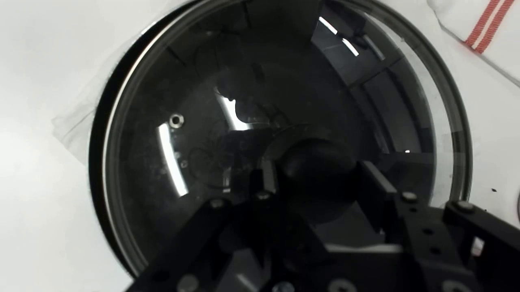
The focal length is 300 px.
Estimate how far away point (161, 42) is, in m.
0.19
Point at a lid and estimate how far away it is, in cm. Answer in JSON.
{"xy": [252, 77], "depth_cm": 20.8}
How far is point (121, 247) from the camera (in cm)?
19.1
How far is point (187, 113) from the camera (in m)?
0.20
